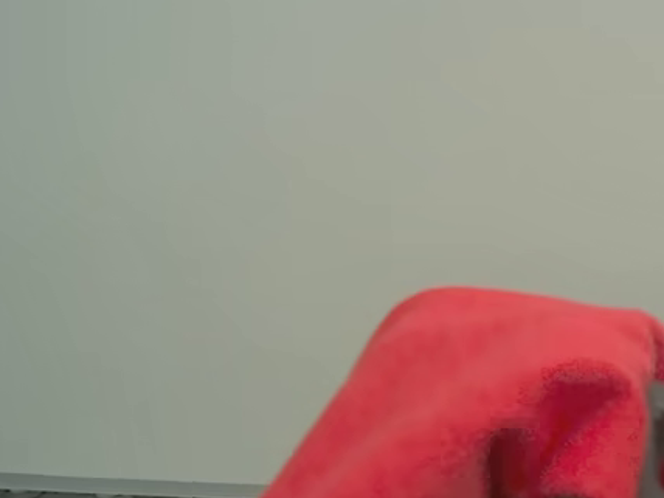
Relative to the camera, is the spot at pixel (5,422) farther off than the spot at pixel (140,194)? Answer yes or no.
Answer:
Yes.
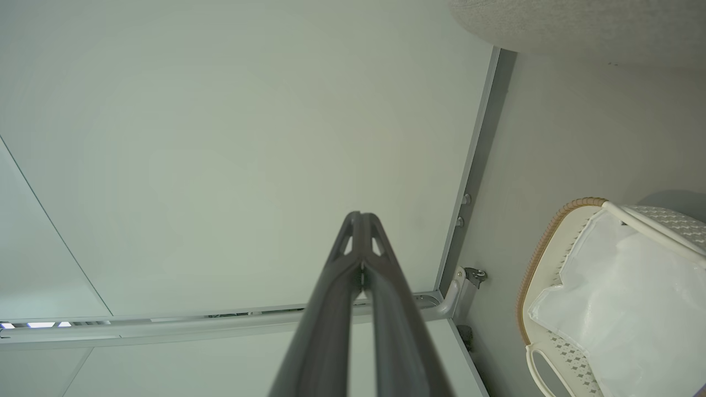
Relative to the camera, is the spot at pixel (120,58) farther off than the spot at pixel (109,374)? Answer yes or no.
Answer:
No.
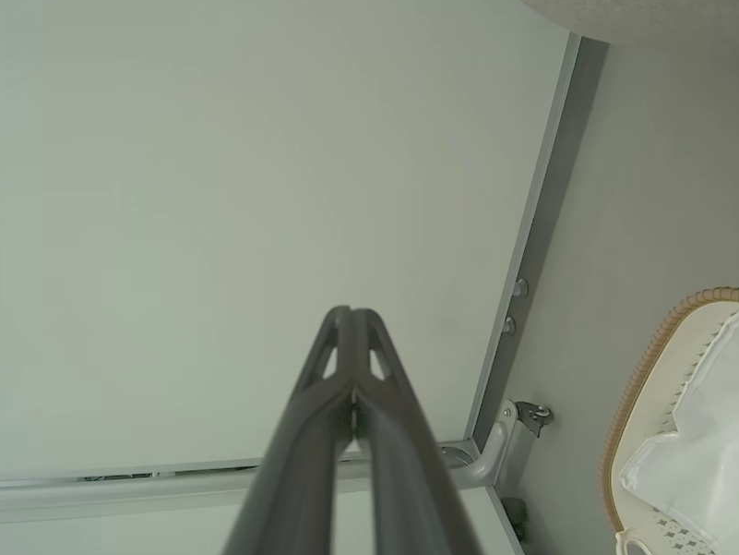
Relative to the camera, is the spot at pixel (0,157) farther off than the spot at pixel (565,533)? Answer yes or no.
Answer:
No.
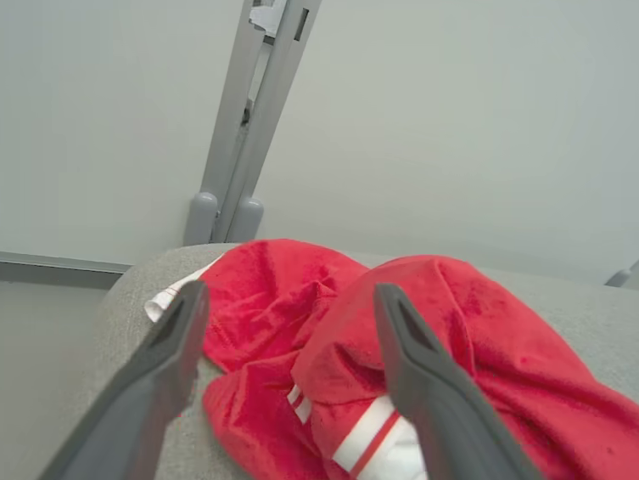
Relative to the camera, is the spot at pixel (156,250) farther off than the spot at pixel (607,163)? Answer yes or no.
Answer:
No.
